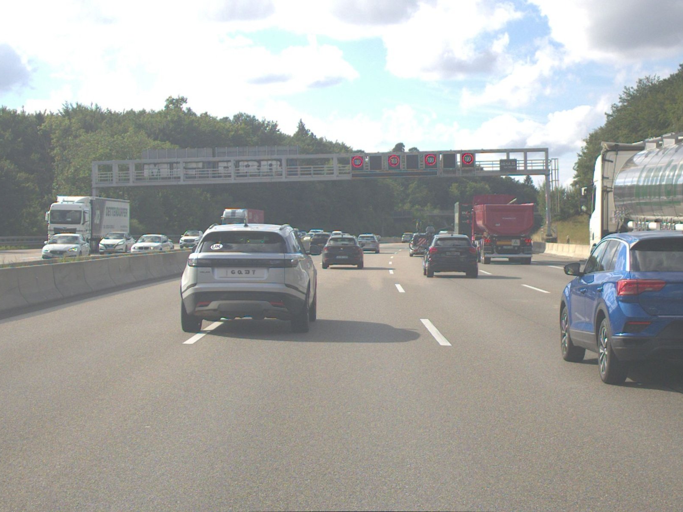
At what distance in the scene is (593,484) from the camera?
8888mm

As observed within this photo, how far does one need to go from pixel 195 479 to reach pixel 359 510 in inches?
55.5

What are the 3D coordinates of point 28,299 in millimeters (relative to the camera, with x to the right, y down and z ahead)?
(-6037, 837, 28262)

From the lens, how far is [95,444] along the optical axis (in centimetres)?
1039

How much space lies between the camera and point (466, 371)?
16.0m

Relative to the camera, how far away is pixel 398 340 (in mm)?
20353

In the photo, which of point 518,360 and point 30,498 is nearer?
point 30,498

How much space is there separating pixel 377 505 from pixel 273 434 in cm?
273

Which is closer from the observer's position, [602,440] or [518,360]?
[602,440]

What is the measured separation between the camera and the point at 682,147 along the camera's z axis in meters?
33.1

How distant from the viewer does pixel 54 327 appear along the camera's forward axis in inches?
902

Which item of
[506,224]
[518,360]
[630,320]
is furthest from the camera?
[506,224]

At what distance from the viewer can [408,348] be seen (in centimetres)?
1902

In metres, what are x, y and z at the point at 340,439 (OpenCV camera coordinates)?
(-0.01, 1.34, 10.77)

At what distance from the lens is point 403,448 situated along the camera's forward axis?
10.4 metres

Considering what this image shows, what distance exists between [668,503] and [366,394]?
18.9 ft

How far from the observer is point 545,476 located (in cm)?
923

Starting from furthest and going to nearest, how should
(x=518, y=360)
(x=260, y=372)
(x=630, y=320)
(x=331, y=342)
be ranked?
(x=331, y=342) → (x=518, y=360) → (x=260, y=372) → (x=630, y=320)

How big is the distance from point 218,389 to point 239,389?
22cm

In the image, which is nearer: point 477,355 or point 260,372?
point 260,372

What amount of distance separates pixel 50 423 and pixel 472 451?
11.3ft

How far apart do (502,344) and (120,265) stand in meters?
21.1

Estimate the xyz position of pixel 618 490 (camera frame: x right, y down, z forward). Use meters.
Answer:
(1.65, 1.39, 8.70)
